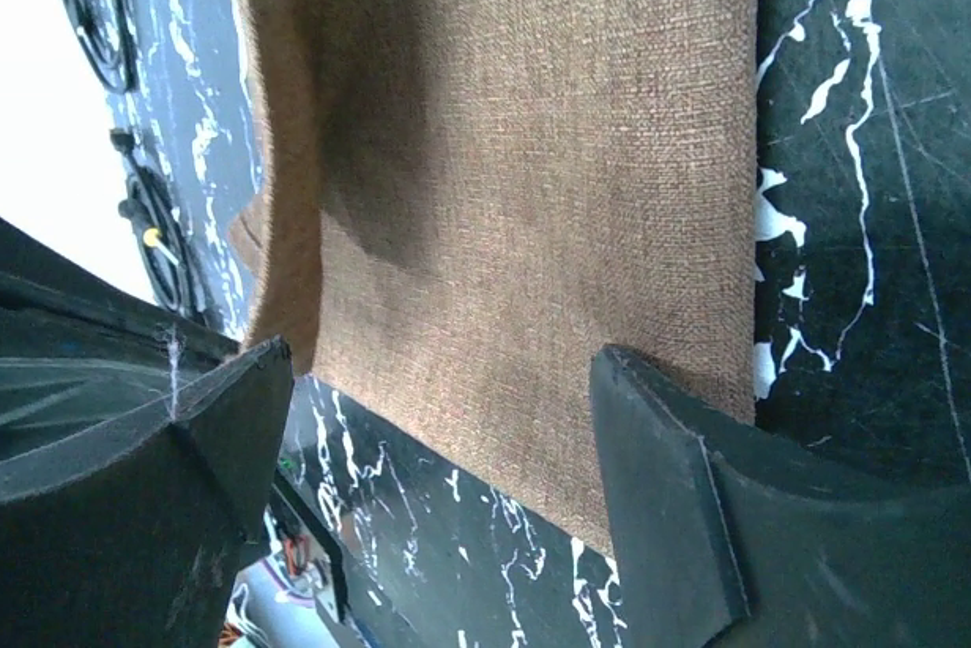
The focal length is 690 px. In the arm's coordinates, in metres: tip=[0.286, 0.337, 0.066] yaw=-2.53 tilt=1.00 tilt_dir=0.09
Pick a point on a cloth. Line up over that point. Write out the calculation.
Cloth: at (495, 226)
Going straight down, the gripper lands at: (569, 304)
Offset right in the picture ~ -0.029 m
Offset up in the picture ~ 0.012 m
Picture right, in the arm's axes = (cos(yaw), sin(yaw)) = (cos(-2.53), sin(-2.53)) = (-0.819, -0.574)
Picture up, in the arm's axes = (-sin(yaw), cos(yaw)) = (0.574, -0.819)
Move = offset right * picture right + offset up * picture up = -0.029 * (-0.819, -0.574) + 0.012 * (0.574, -0.819) = (0.031, 0.007) m
New position = tip + move = (0.286, 0.337) + (0.031, 0.007) = (0.317, 0.344) m
Distance to move = sqrt(0.031**2 + 0.007**2) = 0.032 m
Lined up before the move (within 0.02 m)? 0.032 >= 0.02, so no
